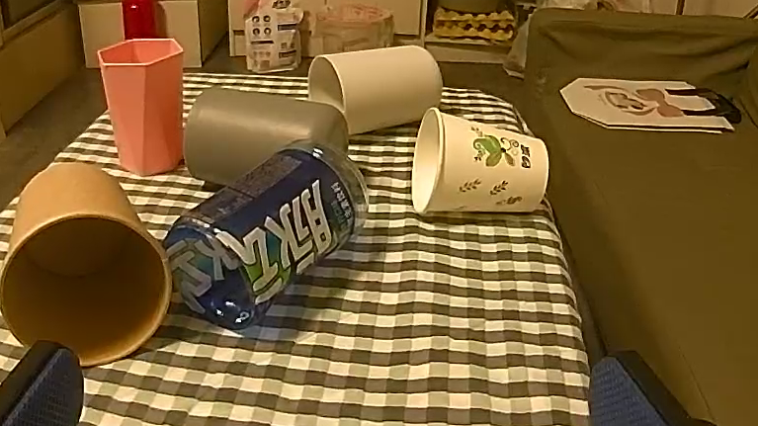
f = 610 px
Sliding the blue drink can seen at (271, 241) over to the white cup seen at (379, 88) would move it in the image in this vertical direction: up.
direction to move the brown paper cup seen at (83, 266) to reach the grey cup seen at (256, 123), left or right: right
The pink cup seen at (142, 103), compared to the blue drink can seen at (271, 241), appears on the left side in the image.
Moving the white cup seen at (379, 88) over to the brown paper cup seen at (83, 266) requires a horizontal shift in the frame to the left.
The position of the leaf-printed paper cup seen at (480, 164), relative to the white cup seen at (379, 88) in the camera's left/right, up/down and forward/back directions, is 2.3 inches right, 2.5 inches down and 4.5 inches back.
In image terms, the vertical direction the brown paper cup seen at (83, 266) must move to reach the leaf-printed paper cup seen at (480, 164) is up.
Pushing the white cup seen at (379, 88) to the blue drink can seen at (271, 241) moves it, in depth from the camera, closer
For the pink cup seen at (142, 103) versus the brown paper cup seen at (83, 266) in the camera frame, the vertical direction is up.
